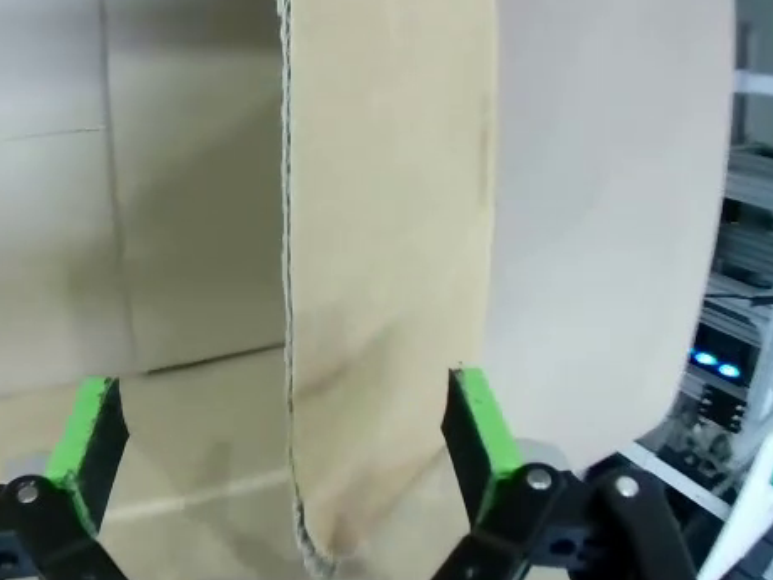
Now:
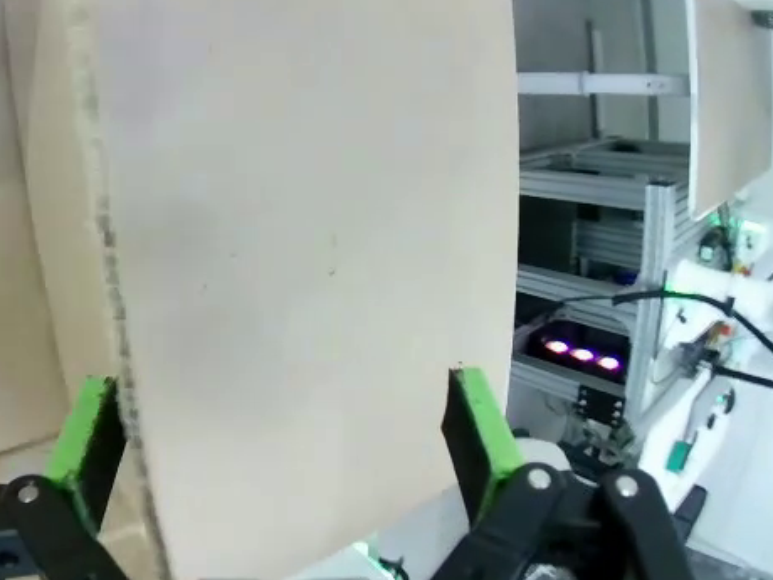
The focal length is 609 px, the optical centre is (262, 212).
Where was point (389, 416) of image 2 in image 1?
[600, 357]
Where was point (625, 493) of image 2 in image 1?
on the gripper
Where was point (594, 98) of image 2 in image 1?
[744, 99]
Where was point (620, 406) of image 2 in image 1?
[741, 409]
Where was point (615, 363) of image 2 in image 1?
[733, 370]
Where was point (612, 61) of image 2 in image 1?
[764, 65]
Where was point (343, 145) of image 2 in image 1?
[609, 83]
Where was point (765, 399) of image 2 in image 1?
out of view
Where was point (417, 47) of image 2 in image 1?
[667, 6]
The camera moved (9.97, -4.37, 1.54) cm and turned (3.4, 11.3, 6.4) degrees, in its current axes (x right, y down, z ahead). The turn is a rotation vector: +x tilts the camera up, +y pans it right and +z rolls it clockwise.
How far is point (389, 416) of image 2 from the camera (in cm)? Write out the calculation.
In image 1: (600, 357)
Lens distortion: too large to triangulate
Estimated depth: about 46.5 cm
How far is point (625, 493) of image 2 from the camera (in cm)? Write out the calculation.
In image 1: it moves with the camera, so can't triangulate
Estimated depth: about 8.3 cm
